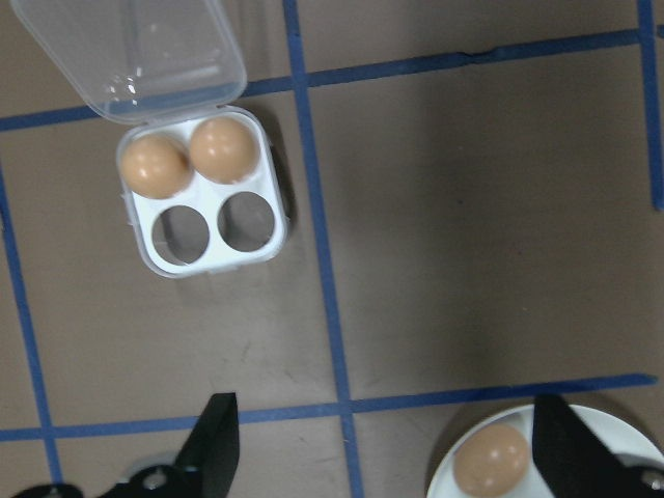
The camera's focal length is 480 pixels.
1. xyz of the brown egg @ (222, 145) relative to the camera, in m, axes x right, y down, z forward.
(-0.070, -0.064, 0.295)
